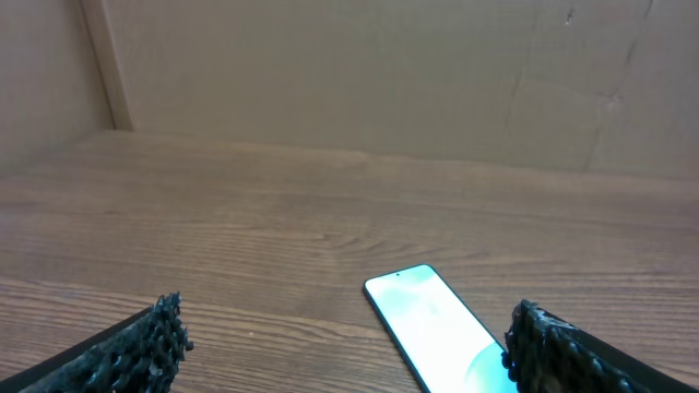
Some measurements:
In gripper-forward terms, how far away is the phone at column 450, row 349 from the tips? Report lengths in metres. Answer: 0.125 m
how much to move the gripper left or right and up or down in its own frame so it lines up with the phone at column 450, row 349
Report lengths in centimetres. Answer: 7.9 cm to the right, 15.6 cm down
